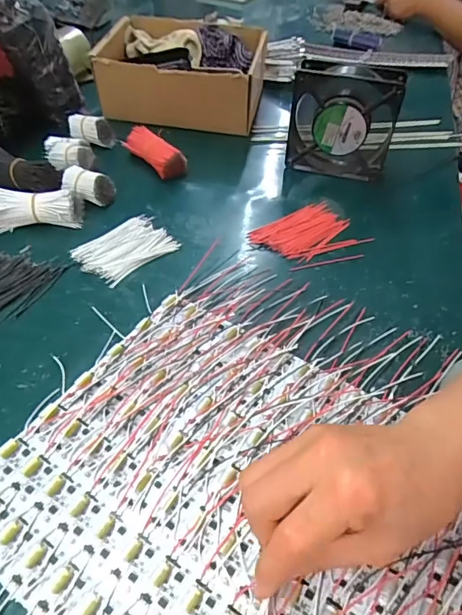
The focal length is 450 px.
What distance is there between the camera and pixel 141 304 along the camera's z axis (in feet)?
1.341

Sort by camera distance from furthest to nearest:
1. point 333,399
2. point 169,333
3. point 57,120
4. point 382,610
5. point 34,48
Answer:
point 57,120, point 34,48, point 169,333, point 333,399, point 382,610

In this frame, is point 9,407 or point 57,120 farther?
point 57,120

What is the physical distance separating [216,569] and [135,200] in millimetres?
385

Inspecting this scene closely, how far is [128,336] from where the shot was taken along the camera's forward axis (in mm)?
378

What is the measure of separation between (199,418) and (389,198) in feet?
1.232

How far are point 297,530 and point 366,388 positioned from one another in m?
0.164

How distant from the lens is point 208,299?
0.407 meters

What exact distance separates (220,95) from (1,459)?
493mm

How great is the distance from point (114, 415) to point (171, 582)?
0.118m

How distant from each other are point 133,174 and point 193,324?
0.859ft

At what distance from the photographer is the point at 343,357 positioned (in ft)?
1.225

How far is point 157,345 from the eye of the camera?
0.367 meters

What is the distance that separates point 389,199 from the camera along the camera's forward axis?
0.547 meters

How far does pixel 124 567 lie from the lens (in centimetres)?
26.3

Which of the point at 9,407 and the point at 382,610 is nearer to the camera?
the point at 382,610

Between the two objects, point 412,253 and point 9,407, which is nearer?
point 9,407

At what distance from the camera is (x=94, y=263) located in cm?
43.4

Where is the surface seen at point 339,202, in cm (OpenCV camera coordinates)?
(12.8, -12.3, 53.4)

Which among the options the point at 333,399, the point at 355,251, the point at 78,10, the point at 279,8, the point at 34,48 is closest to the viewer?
the point at 333,399

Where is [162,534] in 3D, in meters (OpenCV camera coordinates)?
(-0.042, 0.140, 0.276)

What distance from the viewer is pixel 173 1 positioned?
1147 millimetres

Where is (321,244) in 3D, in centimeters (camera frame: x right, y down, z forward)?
(9.6, -6.6, 48.0)
